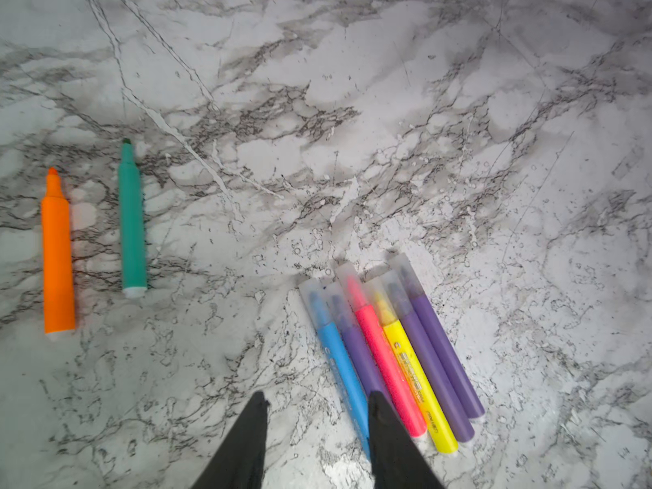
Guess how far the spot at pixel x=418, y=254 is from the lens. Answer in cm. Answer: It's 24.6 centimetres away.
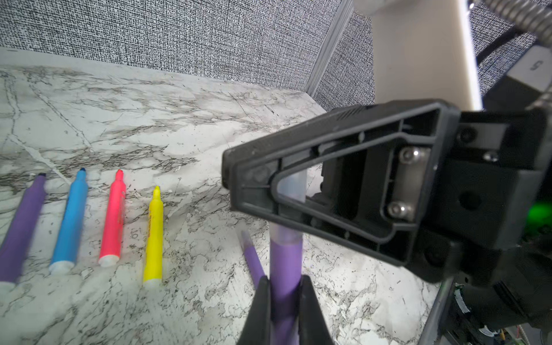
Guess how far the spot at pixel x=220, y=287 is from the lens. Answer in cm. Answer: It's 21.3 centimetres away.
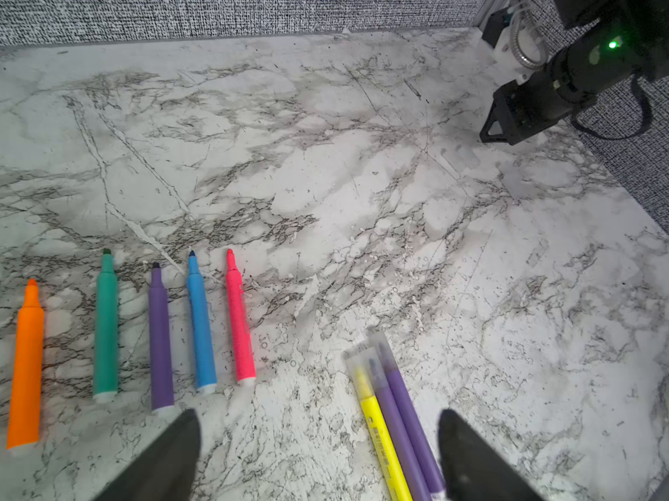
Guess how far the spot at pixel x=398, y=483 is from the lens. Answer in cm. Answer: It's 23.2 centimetres away.
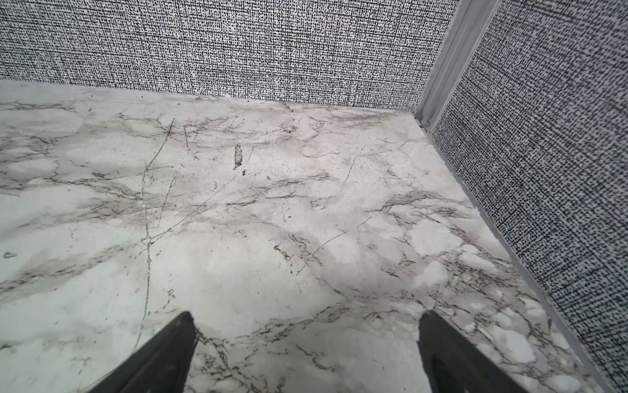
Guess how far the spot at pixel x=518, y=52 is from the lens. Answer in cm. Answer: It's 30.9 centimetres away.
